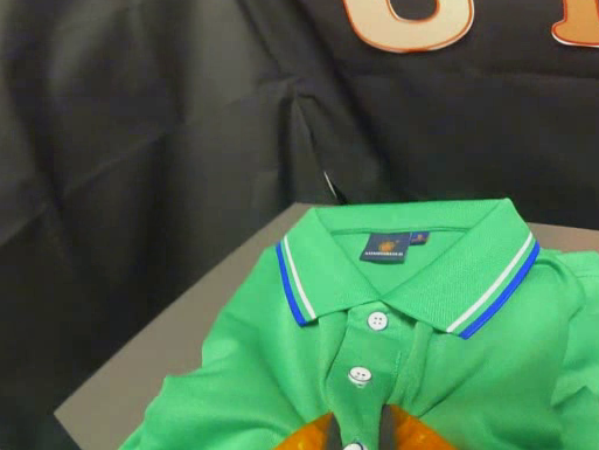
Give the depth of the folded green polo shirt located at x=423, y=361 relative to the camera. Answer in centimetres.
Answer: 15.6 cm.
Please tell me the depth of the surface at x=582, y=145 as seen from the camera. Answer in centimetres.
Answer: 59.6 cm.
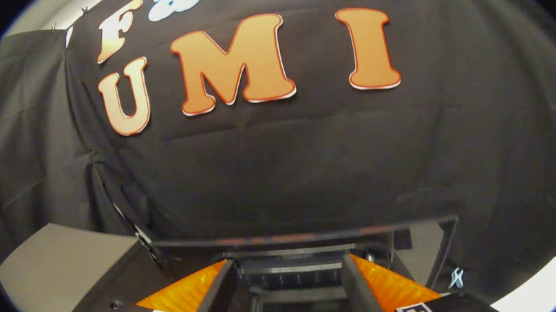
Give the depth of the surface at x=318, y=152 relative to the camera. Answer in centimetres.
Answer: 66.8 cm.
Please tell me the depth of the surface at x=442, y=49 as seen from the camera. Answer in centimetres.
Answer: 50.4 cm.
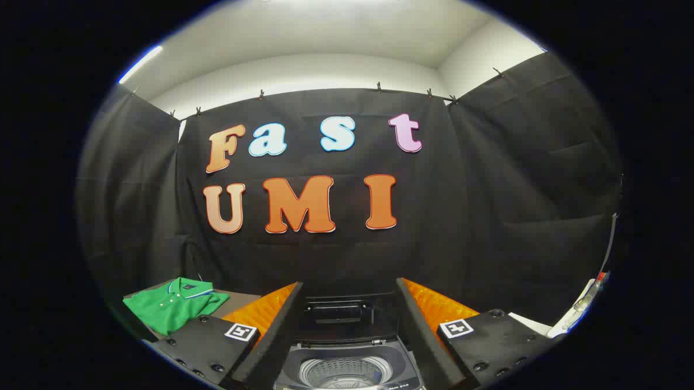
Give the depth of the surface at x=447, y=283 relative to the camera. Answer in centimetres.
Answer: 89.3 cm.
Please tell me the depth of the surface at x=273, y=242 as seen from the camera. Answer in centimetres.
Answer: 93.1 cm.
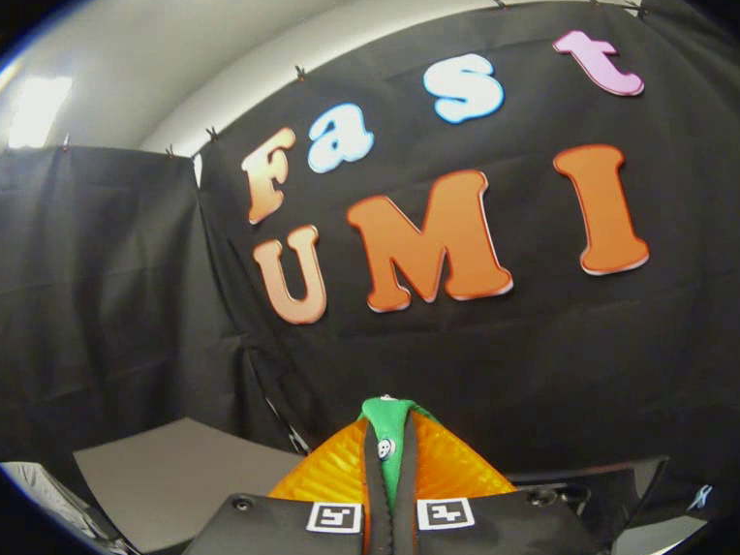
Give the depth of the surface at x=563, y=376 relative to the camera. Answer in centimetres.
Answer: 57.9 cm.
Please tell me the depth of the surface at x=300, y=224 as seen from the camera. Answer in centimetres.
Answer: 97.7 cm.
